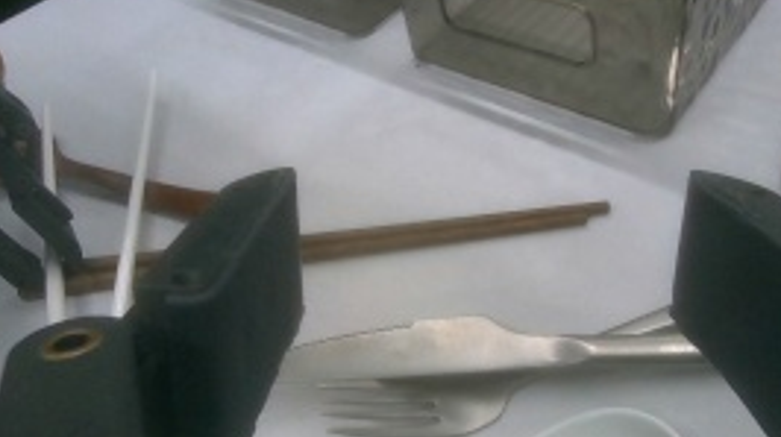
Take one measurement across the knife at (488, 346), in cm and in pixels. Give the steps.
Physical span ≈ 1.6 cm
Edge pixels: (487, 322), (490, 371)
Span in pixels = √((490 - 487)² + (371 - 322)²) = 49 px
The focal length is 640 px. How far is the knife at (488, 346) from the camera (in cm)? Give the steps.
Distance = focal length × physical span / span in pixels = 640 × 1.6 / 49 = 20.9 cm
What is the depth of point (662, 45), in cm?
25.3
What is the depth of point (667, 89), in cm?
26.7
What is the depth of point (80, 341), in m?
0.064
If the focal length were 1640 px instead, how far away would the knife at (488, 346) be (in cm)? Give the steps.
Distance = focal length × physical span / span in pixels = 1640 × 1.6 / 49 = 53.6 cm
